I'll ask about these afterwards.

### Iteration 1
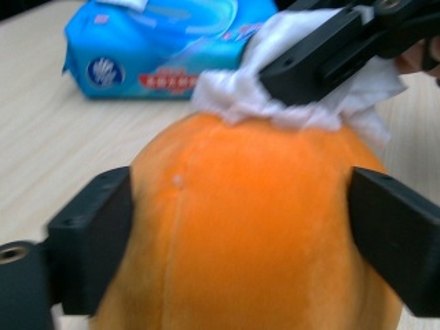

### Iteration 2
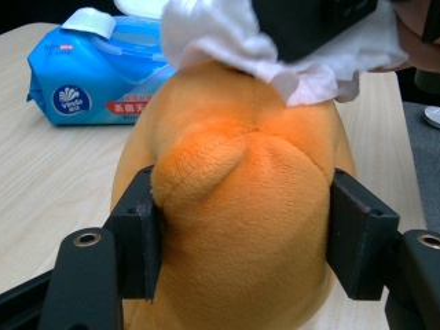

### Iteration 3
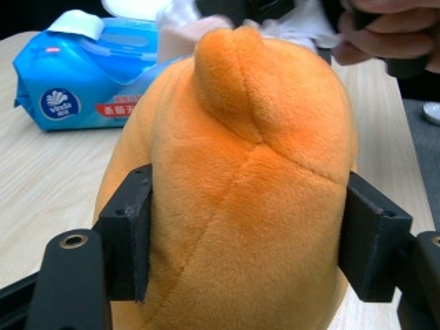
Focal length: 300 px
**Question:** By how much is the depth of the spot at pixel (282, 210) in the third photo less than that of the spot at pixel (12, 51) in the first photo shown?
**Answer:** 30.7 centimetres

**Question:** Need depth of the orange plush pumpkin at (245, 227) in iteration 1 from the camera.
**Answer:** ~7.3 centimetres

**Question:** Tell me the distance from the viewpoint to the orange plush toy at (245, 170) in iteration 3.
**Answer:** ~7.3 centimetres

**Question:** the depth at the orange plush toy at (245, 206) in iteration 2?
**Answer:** ~7.4 centimetres

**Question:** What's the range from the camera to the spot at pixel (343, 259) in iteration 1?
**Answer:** ~7.7 centimetres

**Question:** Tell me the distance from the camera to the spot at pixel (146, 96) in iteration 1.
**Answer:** ~28.7 centimetres

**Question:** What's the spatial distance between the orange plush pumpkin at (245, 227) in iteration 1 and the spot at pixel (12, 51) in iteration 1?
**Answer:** ~44.3 centimetres

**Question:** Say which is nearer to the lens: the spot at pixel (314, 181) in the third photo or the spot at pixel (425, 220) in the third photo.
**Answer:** The spot at pixel (314, 181) in the third photo

